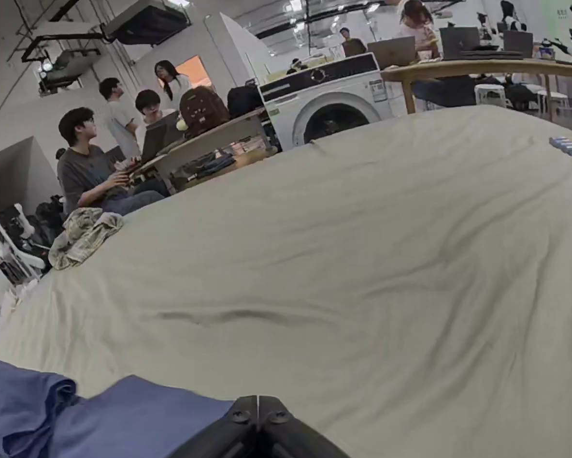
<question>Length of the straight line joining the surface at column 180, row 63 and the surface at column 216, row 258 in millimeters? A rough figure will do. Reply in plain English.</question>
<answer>It comes to 6578 millimeters.</answer>
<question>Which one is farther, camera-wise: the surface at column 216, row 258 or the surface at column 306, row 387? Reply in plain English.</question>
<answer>Looks like the surface at column 216, row 258.</answer>
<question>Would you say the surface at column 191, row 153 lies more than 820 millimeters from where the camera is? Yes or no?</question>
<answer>yes</answer>
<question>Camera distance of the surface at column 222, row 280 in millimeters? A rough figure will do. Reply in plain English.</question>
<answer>The camera is 357 millimeters from the surface at column 222, row 280.</answer>
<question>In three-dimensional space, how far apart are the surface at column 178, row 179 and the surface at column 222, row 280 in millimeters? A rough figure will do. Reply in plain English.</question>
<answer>My estimate is 1861 millimeters.</answer>
